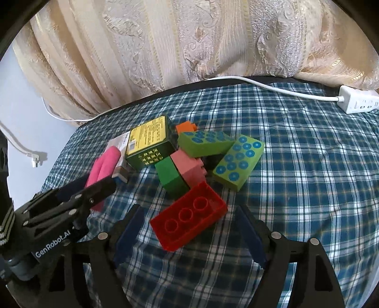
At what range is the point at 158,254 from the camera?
12.2cm

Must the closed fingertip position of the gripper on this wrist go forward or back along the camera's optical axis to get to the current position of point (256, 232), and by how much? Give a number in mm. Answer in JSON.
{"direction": "back", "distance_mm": 56}

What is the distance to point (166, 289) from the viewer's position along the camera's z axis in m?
0.097

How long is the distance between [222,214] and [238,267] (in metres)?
0.050

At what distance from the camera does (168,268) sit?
0.364ft

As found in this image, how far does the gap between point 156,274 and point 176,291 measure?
0.026 m

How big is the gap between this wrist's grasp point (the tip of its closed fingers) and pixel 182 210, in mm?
13

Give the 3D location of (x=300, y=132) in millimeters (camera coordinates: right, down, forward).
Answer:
(143, -44, 147)

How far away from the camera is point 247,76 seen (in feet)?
0.857

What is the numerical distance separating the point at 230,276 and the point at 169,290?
0.056 m

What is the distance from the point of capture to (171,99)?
1.015 feet

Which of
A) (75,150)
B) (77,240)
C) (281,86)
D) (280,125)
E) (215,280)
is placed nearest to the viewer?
(77,240)

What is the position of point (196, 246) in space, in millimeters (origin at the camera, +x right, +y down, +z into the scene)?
(5, 72, 118)

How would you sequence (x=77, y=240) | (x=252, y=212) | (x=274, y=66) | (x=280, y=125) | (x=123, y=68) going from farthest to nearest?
(x=123, y=68) → (x=274, y=66) → (x=280, y=125) → (x=252, y=212) → (x=77, y=240)

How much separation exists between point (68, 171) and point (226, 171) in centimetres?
42.9

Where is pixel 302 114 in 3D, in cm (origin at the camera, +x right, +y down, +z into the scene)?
(16.9, -7.8, 16.1)

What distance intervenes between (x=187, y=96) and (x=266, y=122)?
0.183 meters

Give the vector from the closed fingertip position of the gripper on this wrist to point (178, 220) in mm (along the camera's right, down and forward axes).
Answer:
(-11, 8, -13)

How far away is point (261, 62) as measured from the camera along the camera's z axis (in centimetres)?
20.7

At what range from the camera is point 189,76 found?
0.305 metres

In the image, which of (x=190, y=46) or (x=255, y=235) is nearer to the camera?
(x=255, y=235)

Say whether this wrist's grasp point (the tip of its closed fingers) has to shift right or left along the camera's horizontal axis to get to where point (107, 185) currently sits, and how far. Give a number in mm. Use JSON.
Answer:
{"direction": "left", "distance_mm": 84}

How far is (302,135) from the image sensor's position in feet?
0.471

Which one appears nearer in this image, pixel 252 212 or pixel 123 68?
pixel 252 212

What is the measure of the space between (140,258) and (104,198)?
7.2 centimetres

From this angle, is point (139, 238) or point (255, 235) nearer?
point (255, 235)

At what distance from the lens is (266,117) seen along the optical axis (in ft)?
0.597
